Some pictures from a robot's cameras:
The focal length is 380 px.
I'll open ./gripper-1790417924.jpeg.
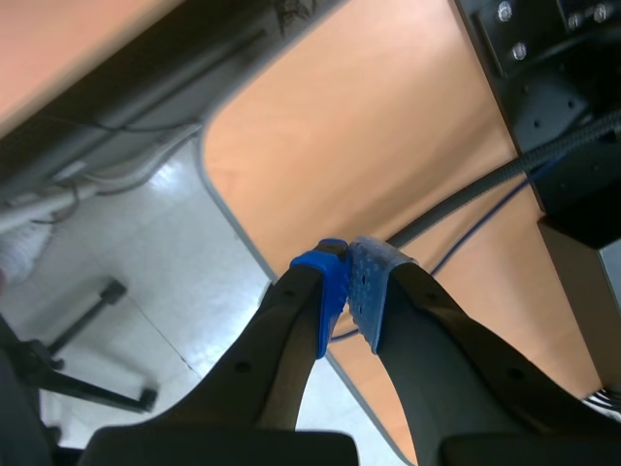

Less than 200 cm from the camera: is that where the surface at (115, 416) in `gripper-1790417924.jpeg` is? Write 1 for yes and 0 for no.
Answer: 1
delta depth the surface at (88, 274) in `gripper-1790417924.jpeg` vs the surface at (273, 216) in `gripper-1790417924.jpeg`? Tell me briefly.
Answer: Close to 76.2 cm.
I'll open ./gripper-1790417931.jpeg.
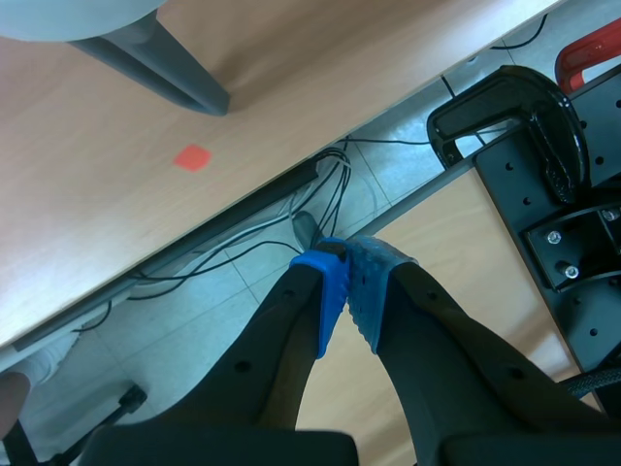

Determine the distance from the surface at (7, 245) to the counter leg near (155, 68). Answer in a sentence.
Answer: They're about 25.3 cm apart.
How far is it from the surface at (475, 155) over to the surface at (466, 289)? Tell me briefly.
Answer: Around 10.6 cm, point to point.
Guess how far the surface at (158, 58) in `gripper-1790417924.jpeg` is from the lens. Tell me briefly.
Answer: Around 39.8 cm.
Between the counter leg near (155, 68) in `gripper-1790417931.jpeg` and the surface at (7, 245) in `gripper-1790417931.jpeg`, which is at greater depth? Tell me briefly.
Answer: Looks like the surface at (7, 245) in `gripper-1790417931.jpeg`.
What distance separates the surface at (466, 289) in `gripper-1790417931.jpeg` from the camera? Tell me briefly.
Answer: Approximately 30.8 cm.
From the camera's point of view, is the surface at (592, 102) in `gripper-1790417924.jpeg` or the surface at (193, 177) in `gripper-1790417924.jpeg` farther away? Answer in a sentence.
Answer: It's the surface at (193, 177) in `gripper-1790417924.jpeg`.
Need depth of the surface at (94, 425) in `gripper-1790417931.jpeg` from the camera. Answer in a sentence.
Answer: I'd say 112.0 cm.
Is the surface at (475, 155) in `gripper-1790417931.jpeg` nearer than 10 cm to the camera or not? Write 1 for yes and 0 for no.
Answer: 0
